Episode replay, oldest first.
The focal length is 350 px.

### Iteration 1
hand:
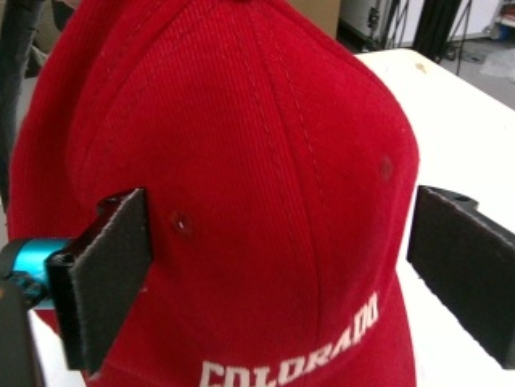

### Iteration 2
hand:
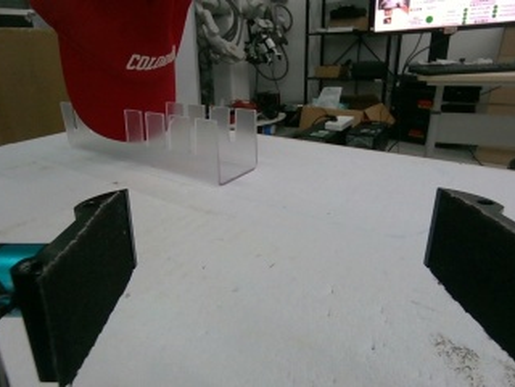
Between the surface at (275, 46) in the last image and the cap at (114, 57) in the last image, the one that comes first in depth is the cap at (114, 57) in the last image.
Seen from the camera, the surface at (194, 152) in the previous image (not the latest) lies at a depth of 8.3 cm.
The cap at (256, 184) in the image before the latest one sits 8.2 cm from the camera.
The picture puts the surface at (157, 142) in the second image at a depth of 39.2 cm.
